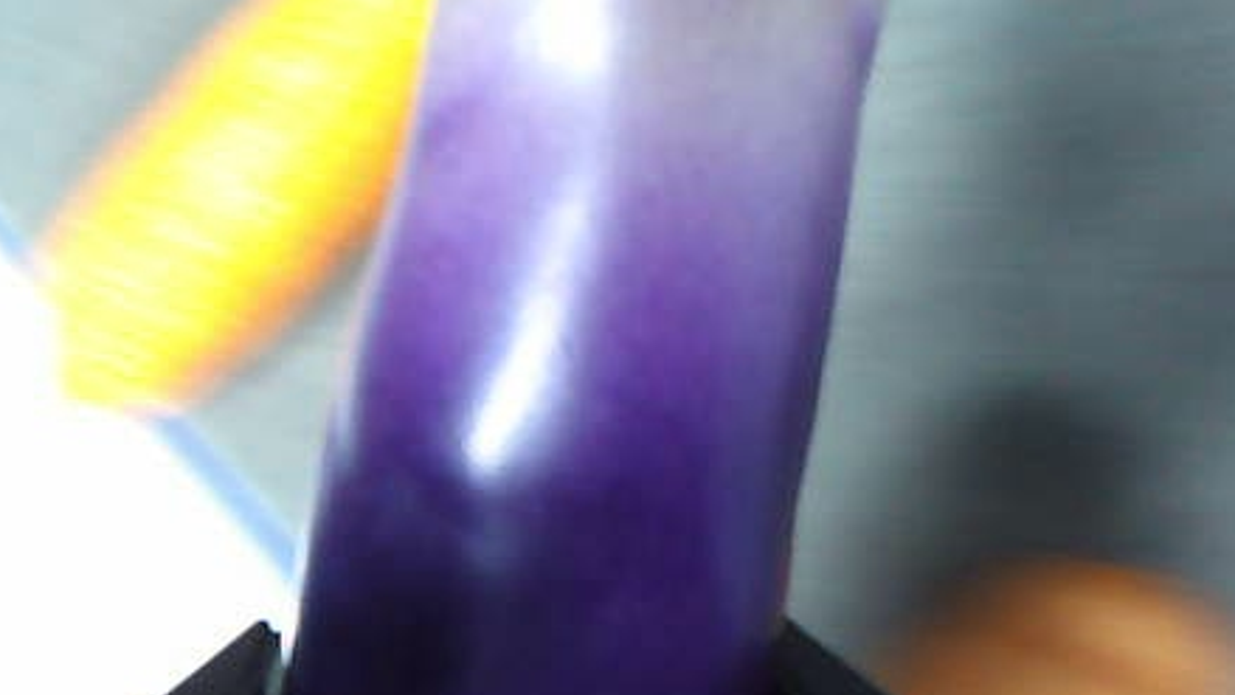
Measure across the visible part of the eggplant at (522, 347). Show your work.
Physical size ≈ 3.3 cm
Opposite edges: (361, 324), (818, 390)
Size in the image = √((818 − 361)² + (390 − 324)²) = 462 px
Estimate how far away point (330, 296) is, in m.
0.29
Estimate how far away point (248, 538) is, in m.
0.29
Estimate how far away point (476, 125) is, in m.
0.08
